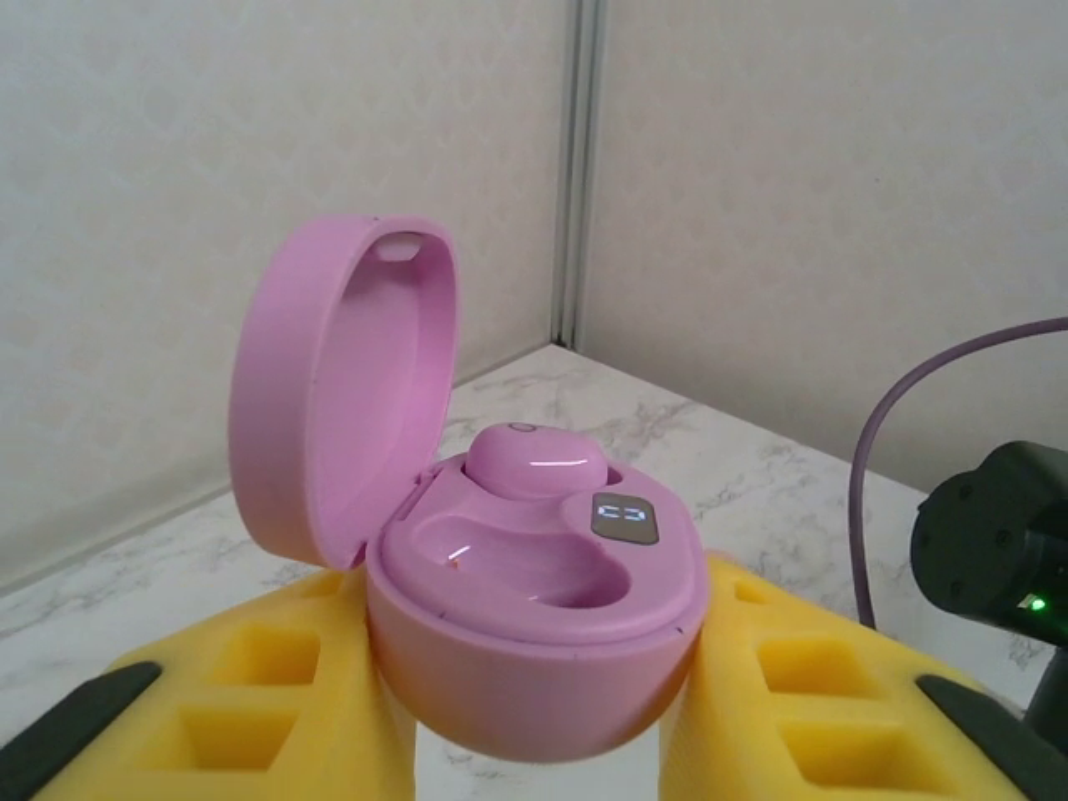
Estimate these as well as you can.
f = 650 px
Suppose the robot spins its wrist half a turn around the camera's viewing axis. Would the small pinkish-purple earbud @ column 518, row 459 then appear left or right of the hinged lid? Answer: Left
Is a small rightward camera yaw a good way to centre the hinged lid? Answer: No
